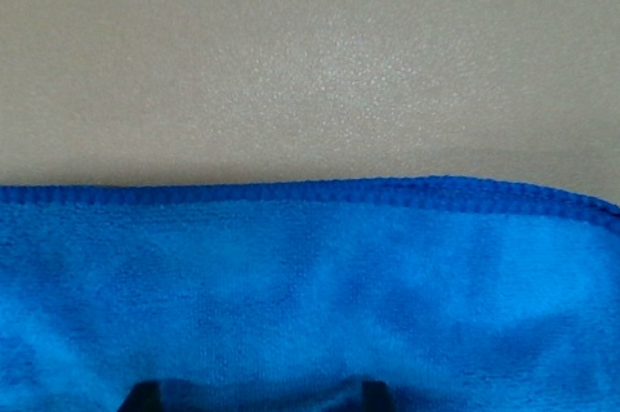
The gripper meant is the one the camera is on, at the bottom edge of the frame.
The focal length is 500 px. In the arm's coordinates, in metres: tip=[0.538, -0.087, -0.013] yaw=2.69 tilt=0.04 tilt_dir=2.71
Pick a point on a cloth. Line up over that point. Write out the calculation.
Cloth: pixel (264, 283)
Where the gripper would land: (260, 403)
Error right in the image ≈ 0.002 m
Error up in the image ≈ 0.043 m
Image right, in the arm's axes = (cos(yaw), sin(yaw)) = (cos(2.69), sin(2.69)) = (-0.900, 0.436)
Image up, in the arm's axes = (-sin(yaw), cos(yaw)) = (-0.436, -0.900)
Move = error right × image right + error up × image up = 0.002 × (-0.900, 0.436) + 0.043 × (-0.436, -0.900) = (-0.021, -0.038) m
New position = tip + move = (0.538, -0.087) + (-0.021, -0.038) = (0.517, -0.125) m
Length of the move = √((-0.021)² + (-0.038)²) = 0.043 m
Lined up already (within 0.02 m)? 0.043 ≥ 0.02, so no
